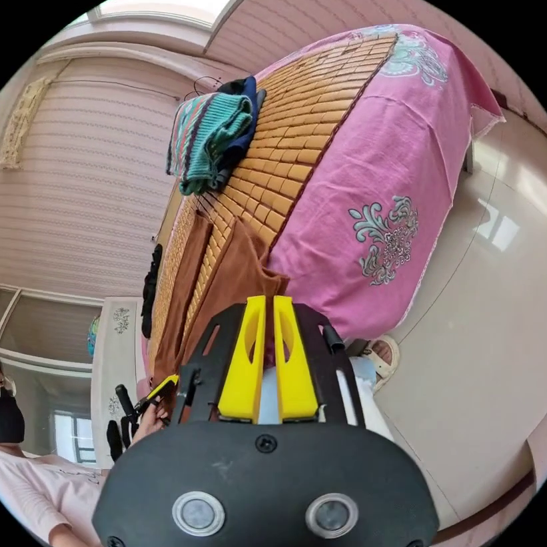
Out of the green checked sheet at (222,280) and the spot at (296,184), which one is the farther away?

I don't see the green checked sheet anywhere in the frame.

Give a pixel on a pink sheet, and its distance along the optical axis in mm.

(373,191), 166 mm

